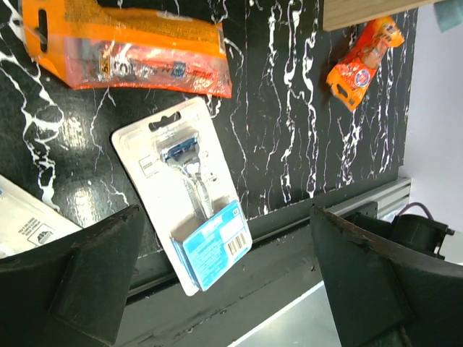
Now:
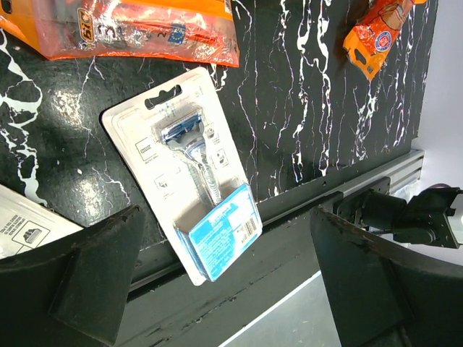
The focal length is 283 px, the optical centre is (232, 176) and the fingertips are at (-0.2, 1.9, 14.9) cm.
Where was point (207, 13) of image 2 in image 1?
[204, 53]
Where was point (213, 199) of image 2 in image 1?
[206, 213]
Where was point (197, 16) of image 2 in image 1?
[195, 56]
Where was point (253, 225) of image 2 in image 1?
[243, 240]
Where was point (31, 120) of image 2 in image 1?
[53, 137]
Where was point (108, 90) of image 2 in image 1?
[118, 115]
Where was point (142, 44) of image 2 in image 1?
[149, 77]
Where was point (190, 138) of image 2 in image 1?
[187, 157]
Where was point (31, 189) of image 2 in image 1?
[47, 196]
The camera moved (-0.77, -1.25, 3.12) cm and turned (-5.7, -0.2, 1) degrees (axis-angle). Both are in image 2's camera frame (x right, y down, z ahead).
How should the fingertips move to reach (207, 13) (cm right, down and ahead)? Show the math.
Match in image 1: (204, 53)
Lens distortion: small
Corrected for the turn = (204, 53) rotated by (5.7, 0.2, -1) degrees = (201, 18)
Shift in x = 201 − 207 = -6 px, too small to triangulate
Estimated depth ≈ 21.1 cm
Right of the camera ≈ -1.9 cm
Down from the camera ≈ -12.3 cm
From the fingertips = (right, down, depth) − fingertips = (-1.9, -12.3, 21.1) − (-0.2, 1.9, 14.9) = (-1.7, -14.2, 6.2) cm
Would the fingertips close on that exact spot? no
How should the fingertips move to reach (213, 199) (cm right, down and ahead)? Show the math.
Match in image 1: (206, 213)
Lens distortion: small
Corrected for the turn = (206, 213) rotated by (5.7, 0.2, -1) degrees = (208, 185)
Shift in y = 185 − 199 = -14 px
Pixels from centre = 185 − 176 = 9 px
Depth = (focal length × move down − pixels from centre × move ahead) ÷ shift = (283 × (-1.25) − 9 × 3.12) ÷ (-14) = (-353.75 − 28.08) ÷ (-14) = -381.83 ÷ (-14) = 27.3 cm
Right of the camera = (x − centre x) × depth ÷ focal length = (213 − 232) × 27.3 ÷ 283 = -1.8 cm
Down from the camera = (y − centre y) × depth ÷ focal length = (199 − 176) × 27.3 ÷ 283 = 2.2 cm
From the fingertips = (right, down, depth) − fingertips = (-1.8, 2.2, 27.3) − (-0.2, 1.9, 14.9) = (-1.6, 0.3, 12.4) cm
Would the fingertips close on that exact spot? no
